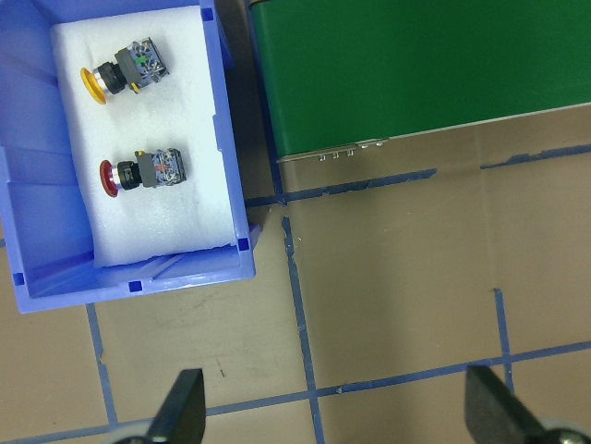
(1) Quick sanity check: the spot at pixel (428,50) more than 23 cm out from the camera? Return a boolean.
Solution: true
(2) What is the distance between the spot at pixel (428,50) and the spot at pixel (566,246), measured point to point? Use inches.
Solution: ~11.6 in
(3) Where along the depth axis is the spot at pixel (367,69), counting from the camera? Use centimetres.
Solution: ~42.1 cm
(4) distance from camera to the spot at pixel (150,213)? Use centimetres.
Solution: ~45.9 cm
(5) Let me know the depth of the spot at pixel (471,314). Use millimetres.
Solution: ~515 mm
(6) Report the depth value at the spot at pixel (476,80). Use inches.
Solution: ~16.8 in
